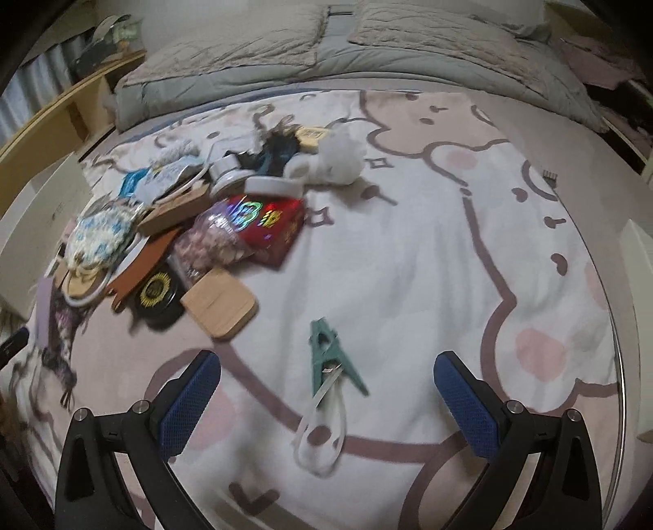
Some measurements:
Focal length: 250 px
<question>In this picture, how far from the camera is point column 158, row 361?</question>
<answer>Estimated at 15 centimetres.</answer>
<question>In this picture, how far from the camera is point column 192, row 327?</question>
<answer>Estimated at 16 centimetres.</answer>
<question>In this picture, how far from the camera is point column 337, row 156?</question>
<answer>Estimated at 20 centimetres.</answer>
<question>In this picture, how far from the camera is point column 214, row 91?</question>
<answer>Estimated at 54 centimetres.</answer>
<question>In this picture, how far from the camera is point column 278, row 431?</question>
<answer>Estimated at 12 centimetres.</answer>
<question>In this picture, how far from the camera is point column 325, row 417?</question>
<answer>Estimated at 13 centimetres.</answer>
